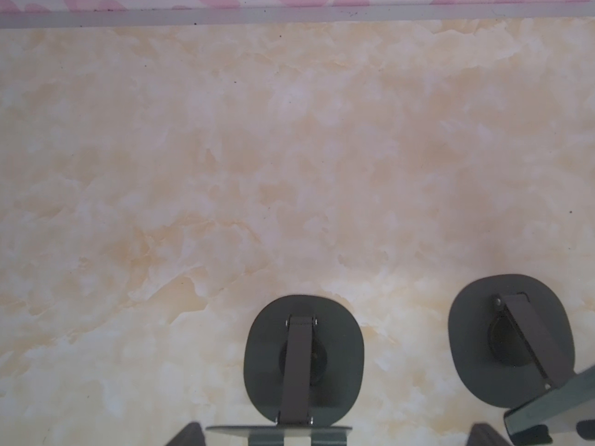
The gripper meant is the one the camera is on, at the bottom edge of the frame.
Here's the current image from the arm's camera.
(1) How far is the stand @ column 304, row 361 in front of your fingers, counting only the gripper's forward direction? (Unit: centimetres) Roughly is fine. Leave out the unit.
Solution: 8
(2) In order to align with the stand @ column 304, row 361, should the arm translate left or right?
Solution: left
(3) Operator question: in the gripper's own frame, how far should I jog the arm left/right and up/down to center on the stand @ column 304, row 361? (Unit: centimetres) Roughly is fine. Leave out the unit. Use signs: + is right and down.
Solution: -2, 4
